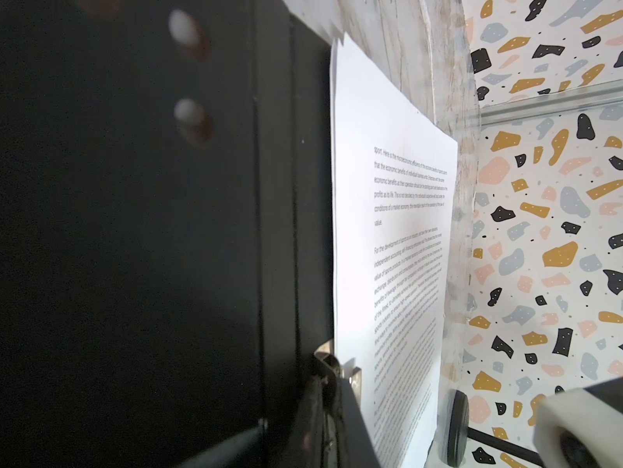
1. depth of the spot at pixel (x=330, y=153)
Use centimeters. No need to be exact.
10 centimeters
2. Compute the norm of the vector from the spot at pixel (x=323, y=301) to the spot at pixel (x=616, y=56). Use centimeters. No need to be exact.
63 centimeters
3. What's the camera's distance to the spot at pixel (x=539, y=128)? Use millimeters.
508 millimeters
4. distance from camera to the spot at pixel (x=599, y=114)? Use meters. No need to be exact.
0.46 meters
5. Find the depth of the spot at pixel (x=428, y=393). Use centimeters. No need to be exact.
24 centimeters
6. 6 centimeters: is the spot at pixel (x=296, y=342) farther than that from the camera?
yes
